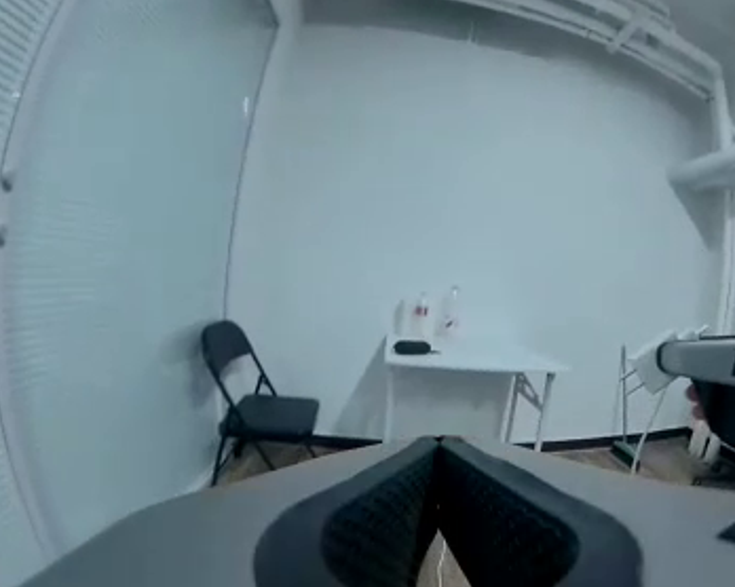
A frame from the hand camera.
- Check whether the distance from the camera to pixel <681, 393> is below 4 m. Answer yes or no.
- Yes.
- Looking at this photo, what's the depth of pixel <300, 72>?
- Approx. 1.77 m.
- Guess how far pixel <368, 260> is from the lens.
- Approx. 1.80 m.
